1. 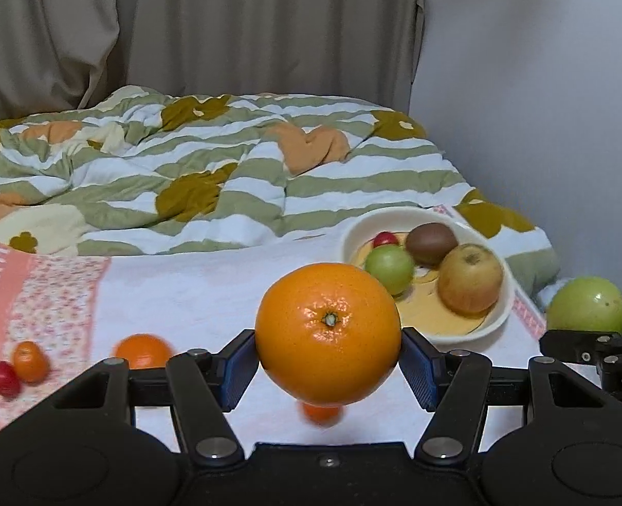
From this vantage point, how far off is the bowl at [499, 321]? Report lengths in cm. Approximately 34.0 centimeters.
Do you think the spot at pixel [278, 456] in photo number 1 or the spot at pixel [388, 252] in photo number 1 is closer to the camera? The spot at pixel [278, 456] in photo number 1 is closer.
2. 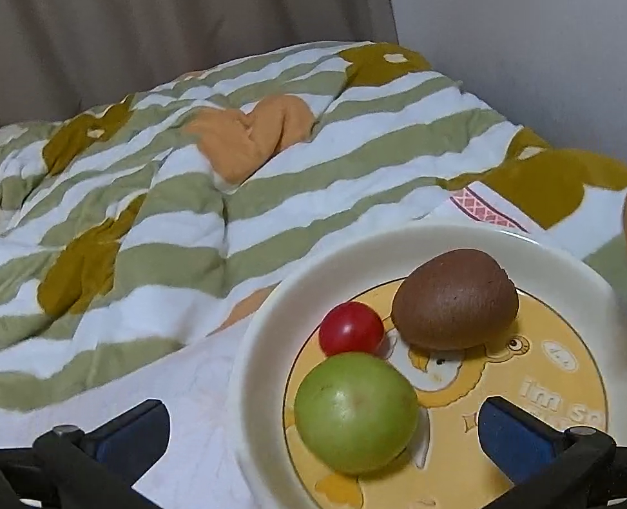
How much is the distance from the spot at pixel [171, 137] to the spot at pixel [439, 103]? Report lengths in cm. ~47.3 centimeters
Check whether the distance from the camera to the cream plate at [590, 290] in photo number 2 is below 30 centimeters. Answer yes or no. Yes.
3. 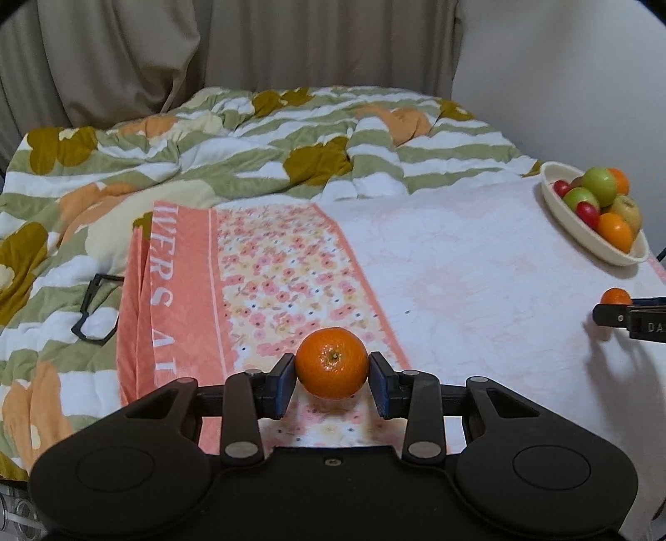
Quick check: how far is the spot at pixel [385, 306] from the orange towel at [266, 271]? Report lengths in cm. Somewhere around 9.5 centimeters.
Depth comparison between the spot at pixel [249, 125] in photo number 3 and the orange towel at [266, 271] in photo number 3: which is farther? It would be the spot at pixel [249, 125] in photo number 3.
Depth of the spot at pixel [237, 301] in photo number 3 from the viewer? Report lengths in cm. 22.1 centimeters, roughly.
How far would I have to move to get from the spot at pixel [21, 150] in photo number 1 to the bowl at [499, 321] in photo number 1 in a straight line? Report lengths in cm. Roughly 109.8 centimeters.
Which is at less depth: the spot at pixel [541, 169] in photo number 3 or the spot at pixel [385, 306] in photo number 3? The spot at pixel [385, 306] in photo number 3.
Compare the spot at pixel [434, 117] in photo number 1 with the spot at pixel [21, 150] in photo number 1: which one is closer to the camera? The spot at pixel [21, 150] in photo number 1, by the look of it.
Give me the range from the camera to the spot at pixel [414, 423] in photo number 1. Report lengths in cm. 29.5 centimeters from the camera.
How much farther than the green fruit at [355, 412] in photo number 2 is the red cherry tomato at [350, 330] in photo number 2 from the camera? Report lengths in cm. About 5.4 centimeters.
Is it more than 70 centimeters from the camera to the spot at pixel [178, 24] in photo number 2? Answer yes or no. Yes.
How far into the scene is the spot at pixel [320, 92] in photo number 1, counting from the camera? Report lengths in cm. 146.6 centimeters.
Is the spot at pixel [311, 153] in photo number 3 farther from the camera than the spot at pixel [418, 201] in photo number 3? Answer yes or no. Yes.
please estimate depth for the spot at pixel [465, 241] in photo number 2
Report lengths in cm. Estimated at 26.4 centimeters.
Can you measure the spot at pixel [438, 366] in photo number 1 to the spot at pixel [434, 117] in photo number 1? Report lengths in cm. Roughly 134.5 centimeters in a straight line.
